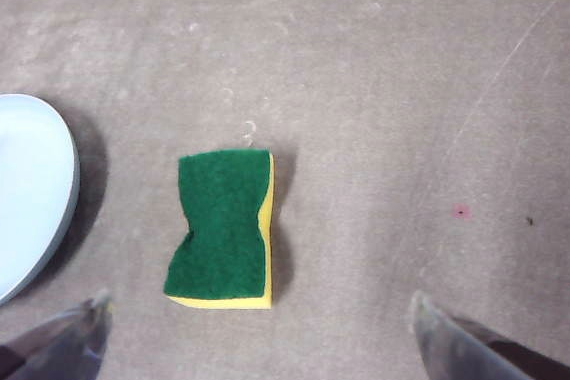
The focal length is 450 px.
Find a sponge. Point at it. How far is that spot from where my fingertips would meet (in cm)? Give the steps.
Where the fingertips would meet: pixel (263, 304), depth ≈ 13.4 cm
Sponge: pixel (221, 263), depth ≈ 27.6 cm
Forward = object depth - fingertip depth = 27.6 - 13.4 = 14.2 cm
Right of the fingertips ≈ -2.6 cm
Down from the fingertips ≈ 0.2 cm
Total distance = √(forward² + right² + down²) = √(14.2² + (-2.6)² + 0.2²) = 14.4 cm
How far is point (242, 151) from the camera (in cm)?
29.7
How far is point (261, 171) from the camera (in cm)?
29.5
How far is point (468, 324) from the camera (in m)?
0.110
